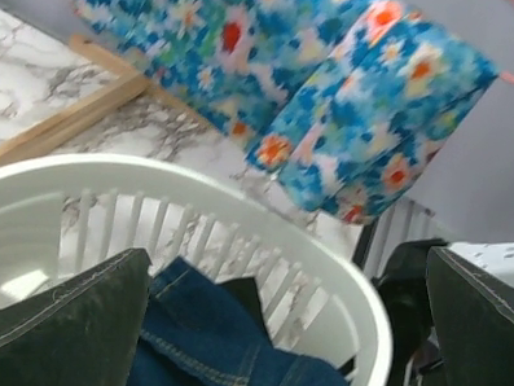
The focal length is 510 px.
To find the floral garment located at 341,90 in a copy of this photo flipped top-to-bottom, should you look on the left or right? Answer in JSON.
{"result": "right"}
After spinning the image half a turn, is the floral garment located at 341,90 on the left-hand side? Answer in JSON.
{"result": "yes"}
